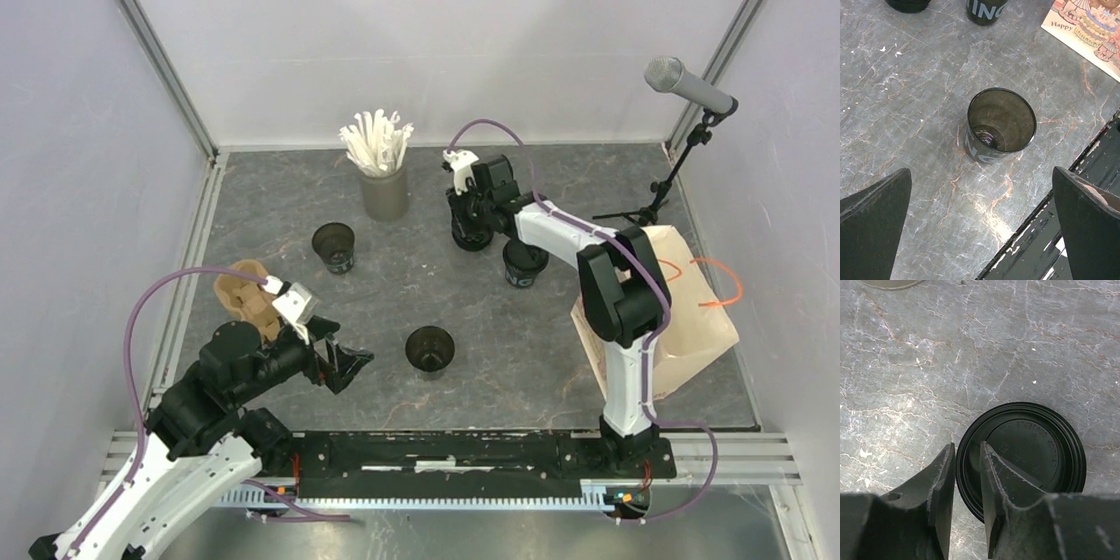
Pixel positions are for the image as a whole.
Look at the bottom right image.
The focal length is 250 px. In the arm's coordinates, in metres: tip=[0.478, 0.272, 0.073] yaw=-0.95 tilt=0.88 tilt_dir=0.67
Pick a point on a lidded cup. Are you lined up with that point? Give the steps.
Lidded cup: at (1027, 449)
Going straight down, the gripper lands at: (971, 442)
Error right in the picture ≈ 0.042 m
Error up in the picture ≈ -0.005 m
Picture right, in the arm's axes = (cos(yaw), sin(yaw)) = (cos(-0.95), sin(-0.95)) = (0.582, -0.813)
Picture up, in the arm's axes = (-sin(yaw), cos(yaw)) = (0.813, 0.582)
Move = error right × picture right + error up × picture up = 0.042 × (0.582, -0.813) + (-0.005) × (0.813, 0.582) = (0.020, -0.037) m
Target = tip + move = (0.478, 0.272) + (0.020, -0.037) = (0.498, 0.235) m
Length of the move = √(0.020² + (-0.037)²) = 0.042 m
Lined up (within 0.02 m)? 0.042 ≥ 0.02, so no
